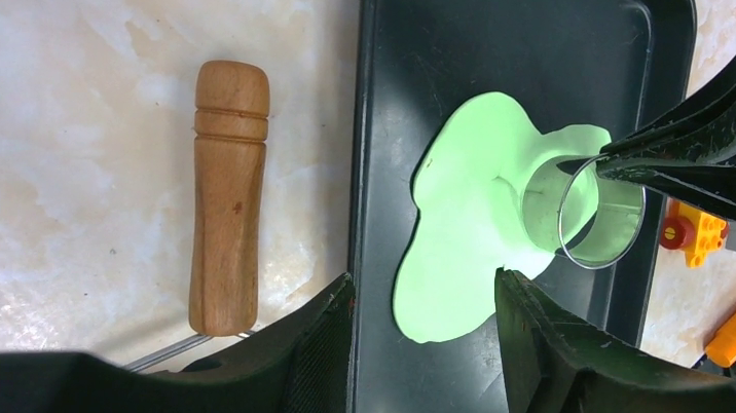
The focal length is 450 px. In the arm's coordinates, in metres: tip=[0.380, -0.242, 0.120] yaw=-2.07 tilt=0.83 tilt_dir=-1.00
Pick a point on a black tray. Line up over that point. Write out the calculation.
Black tray: at (577, 44)
Spot straight below the gripper: (356, 239)
Gap right in the image ≈ 0.158 m
Gap up in the image ≈ 0.112 m
Image right, in the arm's axes = (cos(yaw), sin(yaw)) = (cos(-2.07), sin(-2.07)) = (-0.479, -0.878)
Image up, in the arm's axes = (-sin(yaw), cos(yaw)) = (0.878, -0.479)
Move = gap right × image right + gap up × image up = 0.158 × (-0.479, -0.878) + 0.112 × (0.878, -0.479) = (0.023, -0.192) m
Target = tip + move = (0.380, -0.242) + (0.023, -0.192) = (0.403, -0.434) m
Distance to move = √(0.023² + (-0.192)²) = 0.193 m
Lined up before moving (within 0.02 m)? 0.193 ≥ 0.02, so no
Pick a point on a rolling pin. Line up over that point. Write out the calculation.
Rolling pin: at (232, 92)
Spot straight below the gripper: (356, 239)
Gap right in the image ≈ -0.052 m
Gap up in the image ≈ 0.066 m
Image right, in the arm's axes = (cos(yaw), sin(yaw)) = (cos(-2.07), sin(-2.07)) = (-0.479, -0.878)
Image up, in the arm's axes = (-sin(yaw), cos(yaw)) = (0.878, -0.479)
Move = gap right × image right + gap up × image up = -0.052 × (-0.479, -0.878) + 0.066 × (0.878, -0.479) = (0.083, 0.014) m
Target = tip + move = (0.380, -0.242) + (0.083, 0.014) = (0.463, -0.228) m
Distance to move = √(0.083² + 0.014²) = 0.084 m
Lined up before moving (within 0.02 m)? 0.084 ≥ 0.02, so no
